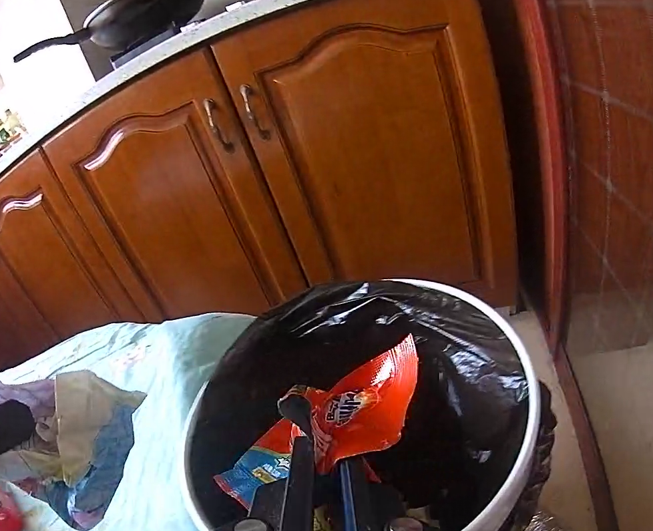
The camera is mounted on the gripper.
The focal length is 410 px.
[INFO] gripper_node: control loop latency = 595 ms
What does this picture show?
It shows a gripper with a red-orange wrapper above a lined trash bin in front of wooden kitchen cabinets.
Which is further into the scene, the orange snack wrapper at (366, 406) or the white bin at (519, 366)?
The white bin
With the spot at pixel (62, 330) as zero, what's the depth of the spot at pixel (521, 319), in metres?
-0.190 meters
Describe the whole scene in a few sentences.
A gripper holds a shiny red-orange wrapper over a round bin with a pale rim and a black plastic liner. Behind it are brown wooden cabinets under a pale countertop, with a dark pan at the upper left. Light blue fabric with some crumpled cloth on it lies to the left of the bin.
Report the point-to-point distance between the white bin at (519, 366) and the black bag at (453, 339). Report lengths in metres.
0.051 meters
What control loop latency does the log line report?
The log line reports a control loop latency of 595 ms.
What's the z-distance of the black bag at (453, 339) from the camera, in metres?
0.236 meters
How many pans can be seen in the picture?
One pan
